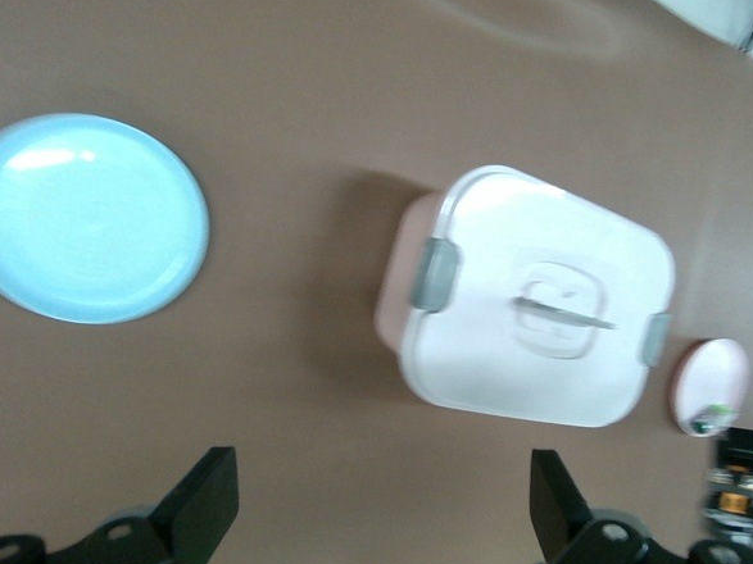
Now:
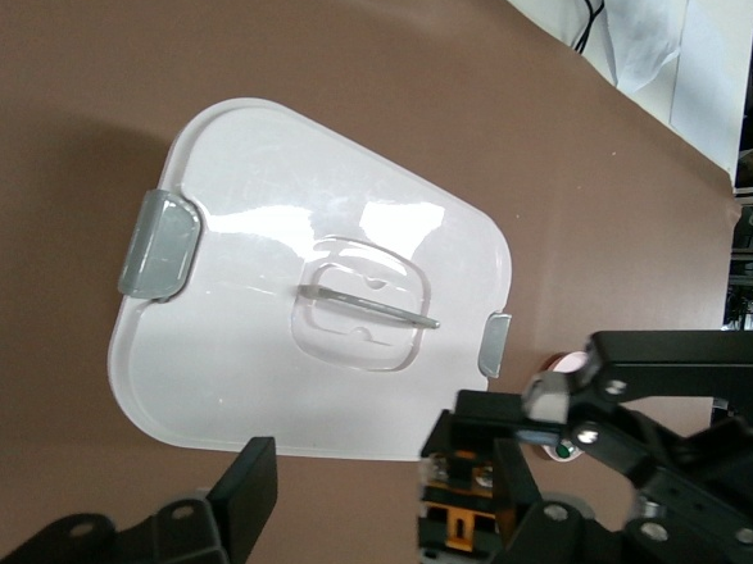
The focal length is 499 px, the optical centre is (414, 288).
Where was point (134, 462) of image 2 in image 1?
[378, 409]
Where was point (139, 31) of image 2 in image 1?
[390, 99]
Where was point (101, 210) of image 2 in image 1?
[365, 233]
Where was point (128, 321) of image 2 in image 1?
[414, 324]
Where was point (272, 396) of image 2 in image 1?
[495, 375]
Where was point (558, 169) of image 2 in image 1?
[714, 168]
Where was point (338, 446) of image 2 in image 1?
[534, 412]
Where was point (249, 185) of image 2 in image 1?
[489, 229]
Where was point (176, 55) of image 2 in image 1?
[413, 113]
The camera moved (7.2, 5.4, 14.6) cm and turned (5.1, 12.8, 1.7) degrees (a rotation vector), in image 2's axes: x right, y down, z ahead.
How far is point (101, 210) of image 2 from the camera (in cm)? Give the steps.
In image 1: (365, 233)
Lens distortion: small
Without the rotation = (365, 233) rotated by (-5.1, -12.8, -1.7) degrees = (247, 279)
Disparity in x = 247 - 101 = 146 px
Pixels from centre = 247 - 414 = -167 px
Depth = (focal length · move right - pixels from centre · move ahead) / disparity = (499 · 7.2 - (-167) · 14.6) / 146 = (3592.8 - (-2438.2)) / 146 = 6031 / 146 = 41.3 cm
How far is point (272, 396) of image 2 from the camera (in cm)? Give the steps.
In image 1: (495, 375)
Lens distortion: small
Without the rotation = (495, 375) rotated by (-5.1, -12.8, -1.7) degrees = (386, 420)
Disparity in x = 386 - 272 = 114 px
Pixels from centre = 386 - 414 = -28 px
Depth = (focal length · move right - pixels from centre · move ahead) / disparity = (499 · 7.2 - (-28) · 14.6) / 114 = (3592.8 - (-408.8)) / 114 = 4001.6 / 114 = 35.1 cm
